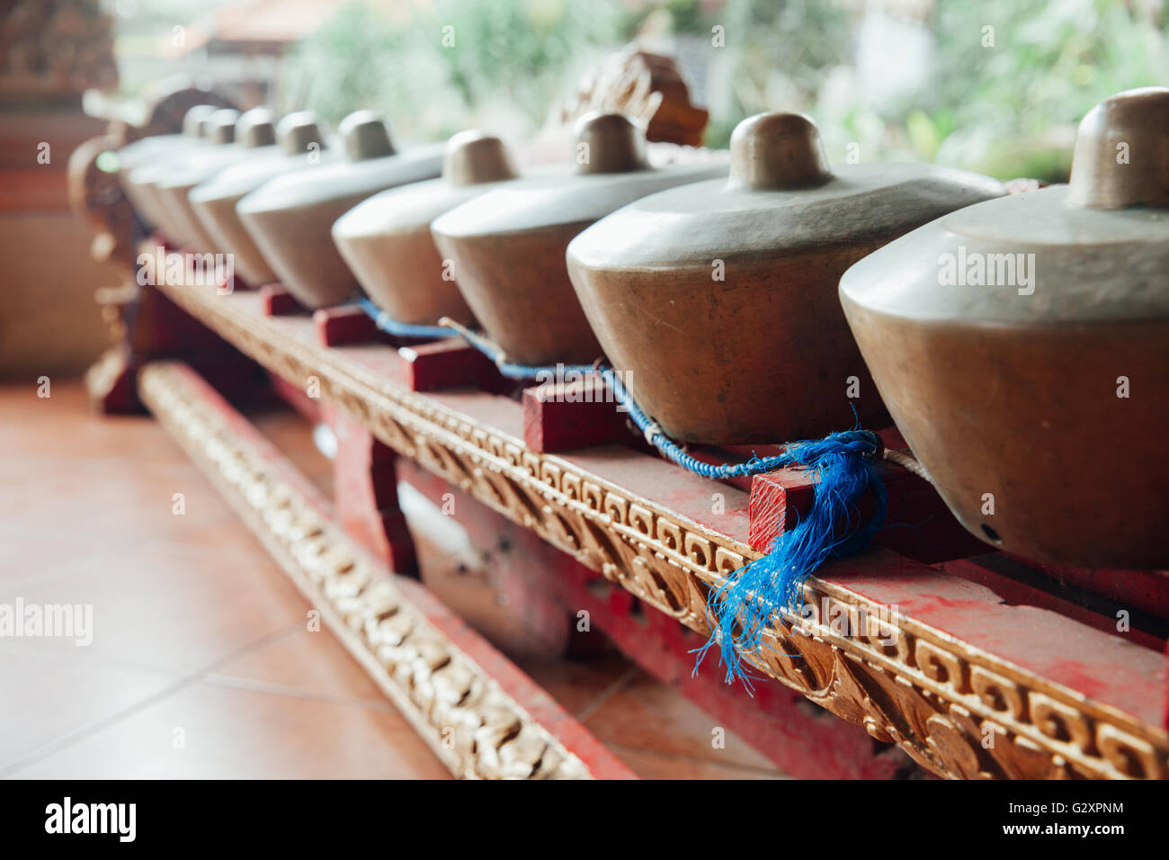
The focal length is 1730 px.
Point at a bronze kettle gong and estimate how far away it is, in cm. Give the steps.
Location: (754, 286)
Edge pixels: (628, 380), (933, 166)
Span in the image = sqrt((933 - 628)**2 + (380 - 166)**2) = 373 px
Actual span ~ 21.0 cm
Distance = focal length * actual span / span in the image = 1730 * 21.0 / 373 = 97.4 cm
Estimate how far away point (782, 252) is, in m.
0.94
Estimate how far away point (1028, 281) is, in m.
0.78
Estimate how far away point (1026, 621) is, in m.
0.82
